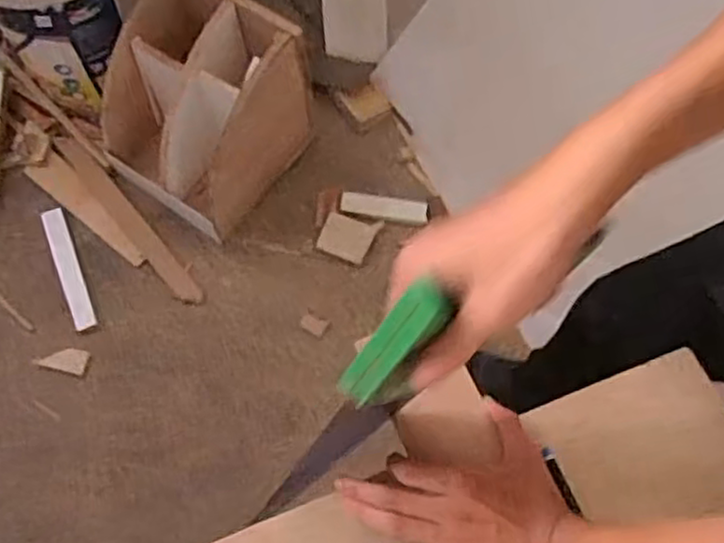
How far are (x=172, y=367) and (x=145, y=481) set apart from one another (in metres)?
0.22

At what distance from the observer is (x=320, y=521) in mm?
530

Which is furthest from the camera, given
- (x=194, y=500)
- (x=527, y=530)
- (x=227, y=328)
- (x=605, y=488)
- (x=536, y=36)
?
(x=536, y=36)

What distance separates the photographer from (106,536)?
1.20 metres

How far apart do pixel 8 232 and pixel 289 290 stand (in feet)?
1.88

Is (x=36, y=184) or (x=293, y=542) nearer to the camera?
(x=293, y=542)

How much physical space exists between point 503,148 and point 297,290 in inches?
20.83

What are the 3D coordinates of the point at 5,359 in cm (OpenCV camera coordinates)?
(-68.9, 16.9, 132.9)

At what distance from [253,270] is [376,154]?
1.185 feet

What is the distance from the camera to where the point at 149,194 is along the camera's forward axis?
1.48 m

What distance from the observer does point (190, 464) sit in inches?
49.89

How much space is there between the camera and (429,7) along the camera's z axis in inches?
59.51

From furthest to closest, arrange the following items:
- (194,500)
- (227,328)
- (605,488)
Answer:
(227,328) → (194,500) → (605,488)

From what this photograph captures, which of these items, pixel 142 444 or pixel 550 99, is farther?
pixel 550 99

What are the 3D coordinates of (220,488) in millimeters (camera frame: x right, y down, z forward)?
(-255, 391, 1243)

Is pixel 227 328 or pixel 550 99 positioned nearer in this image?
pixel 227 328

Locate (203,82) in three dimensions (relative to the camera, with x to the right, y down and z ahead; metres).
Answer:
(-0.265, -0.310, 1.205)

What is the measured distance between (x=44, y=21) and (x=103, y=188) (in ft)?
1.12

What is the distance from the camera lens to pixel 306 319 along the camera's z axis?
1.37 meters

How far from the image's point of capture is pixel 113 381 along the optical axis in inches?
52.22

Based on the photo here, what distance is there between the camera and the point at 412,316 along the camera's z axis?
0.36m

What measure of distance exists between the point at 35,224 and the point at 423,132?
812 mm

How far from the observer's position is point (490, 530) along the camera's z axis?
488 millimetres
